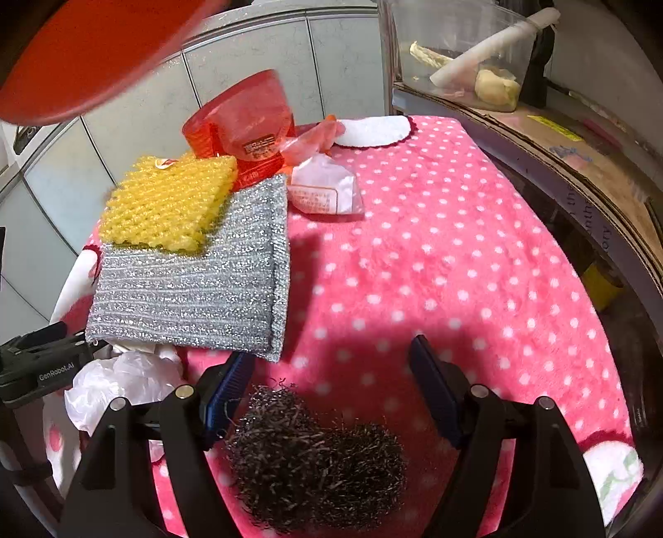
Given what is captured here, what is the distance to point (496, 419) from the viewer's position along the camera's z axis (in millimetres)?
55

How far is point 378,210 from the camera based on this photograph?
0.184m

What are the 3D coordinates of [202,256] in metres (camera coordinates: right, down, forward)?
(-0.060, -0.007, 0.108)

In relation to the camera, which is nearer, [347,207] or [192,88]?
[347,207]

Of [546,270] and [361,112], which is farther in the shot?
[361,112]

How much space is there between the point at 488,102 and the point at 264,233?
0.347m

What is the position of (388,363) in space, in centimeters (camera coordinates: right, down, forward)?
(2.7, 4.4, 11.6)

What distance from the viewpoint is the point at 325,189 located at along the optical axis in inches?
6.44

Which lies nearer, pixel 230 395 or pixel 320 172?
pixel 230 395

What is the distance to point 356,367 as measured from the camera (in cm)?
11.7

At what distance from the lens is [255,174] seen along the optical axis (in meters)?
0.157

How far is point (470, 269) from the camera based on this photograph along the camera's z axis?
14.1 cm

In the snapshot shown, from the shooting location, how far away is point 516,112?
0.794ft

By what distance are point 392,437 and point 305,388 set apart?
4.9 centimetres

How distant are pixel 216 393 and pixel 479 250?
166 millimetres

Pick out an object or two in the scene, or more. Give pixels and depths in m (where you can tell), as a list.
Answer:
- clear orange plastic wrapper (249,124)
- orange bowl (91,46)
- yellow mesh sponge (170,203)
- dark steel-wool scourer (315,459)
- small white packet (327,190): 0.164 m
- crumpled white plastic bag (120,385)

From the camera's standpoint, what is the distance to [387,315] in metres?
0.132

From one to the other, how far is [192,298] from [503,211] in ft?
0.712
